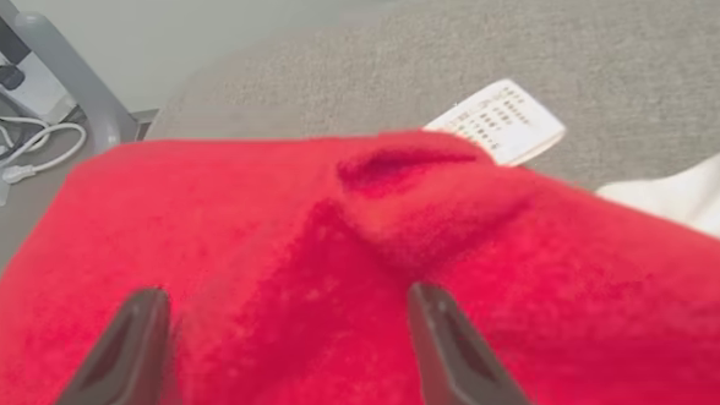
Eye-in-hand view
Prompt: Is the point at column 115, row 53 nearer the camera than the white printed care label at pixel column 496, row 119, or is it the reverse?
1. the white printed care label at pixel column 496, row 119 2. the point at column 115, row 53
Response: 1

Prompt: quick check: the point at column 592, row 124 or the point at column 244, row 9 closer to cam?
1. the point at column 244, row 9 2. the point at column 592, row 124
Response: 2

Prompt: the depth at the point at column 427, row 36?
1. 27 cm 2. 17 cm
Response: 1

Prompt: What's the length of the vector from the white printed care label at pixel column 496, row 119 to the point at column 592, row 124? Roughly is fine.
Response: 3 cm

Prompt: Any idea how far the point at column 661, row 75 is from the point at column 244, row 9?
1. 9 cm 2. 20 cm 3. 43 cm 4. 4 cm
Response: 3

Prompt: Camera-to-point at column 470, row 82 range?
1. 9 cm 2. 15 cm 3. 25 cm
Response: 3

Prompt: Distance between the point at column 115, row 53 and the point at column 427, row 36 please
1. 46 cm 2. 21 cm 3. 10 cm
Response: 1

